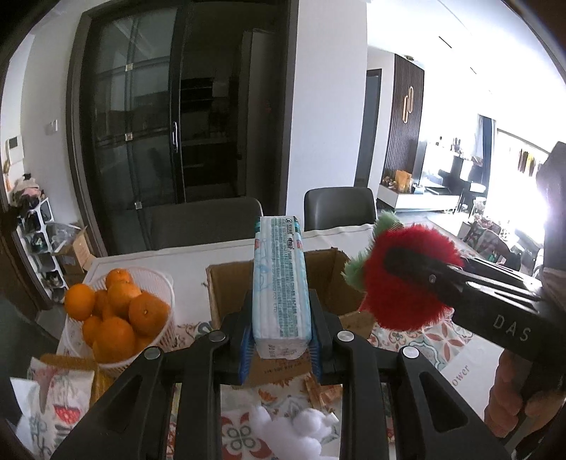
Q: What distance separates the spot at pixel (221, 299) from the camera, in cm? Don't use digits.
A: thirty-six centimetres
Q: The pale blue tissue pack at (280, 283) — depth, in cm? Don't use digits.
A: ten centimetres
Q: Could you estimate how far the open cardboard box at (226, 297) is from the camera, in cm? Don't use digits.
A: thirty-six centimetres
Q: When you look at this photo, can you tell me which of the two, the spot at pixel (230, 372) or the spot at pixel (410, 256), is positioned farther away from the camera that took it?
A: the spot at pixel (410, 256)
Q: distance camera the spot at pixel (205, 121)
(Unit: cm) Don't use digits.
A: two hundred seventy-three centimetres
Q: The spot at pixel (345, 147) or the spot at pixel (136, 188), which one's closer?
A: the spot at pixel (136, 188)
